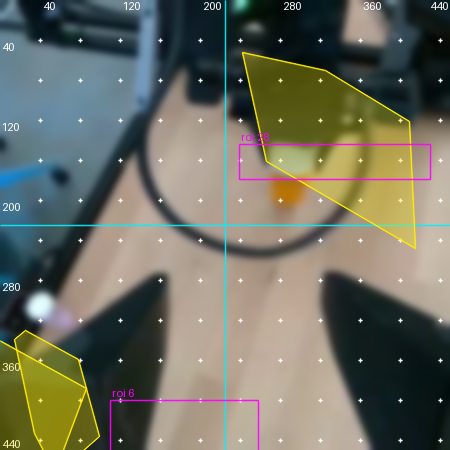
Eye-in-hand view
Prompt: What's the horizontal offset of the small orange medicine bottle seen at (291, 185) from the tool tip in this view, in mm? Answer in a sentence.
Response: The left-right offset of the small orange medicine bottle seen at (291, 185) with respect to the end effector is 72 millimetres right.

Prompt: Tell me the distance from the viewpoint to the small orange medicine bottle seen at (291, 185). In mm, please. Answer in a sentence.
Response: The distance between the lens and the small orange medicine bottle seen at (291, 185) is 448 millimetres.

